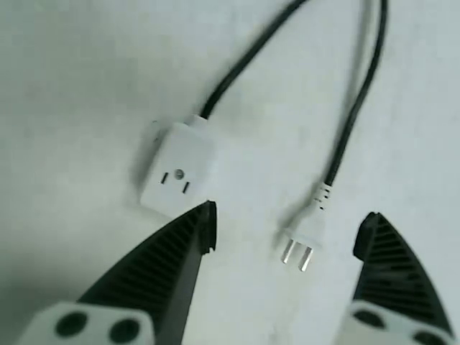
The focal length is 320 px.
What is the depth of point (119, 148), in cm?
18.2
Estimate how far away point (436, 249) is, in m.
0.210
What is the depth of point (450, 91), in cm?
19.2
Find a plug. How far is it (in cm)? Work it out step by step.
Position in the image: (184, 157)
Endpoints: (162, 212), (200, 118)
Size in pixels = √((200 - 162)² + (212 - 118)²) = 101 px
True size ≈ 5.6 cm
Distance from the camera = focal length · true size / size in pixels = 320 · 5.6 / 101 = 17.7 cm
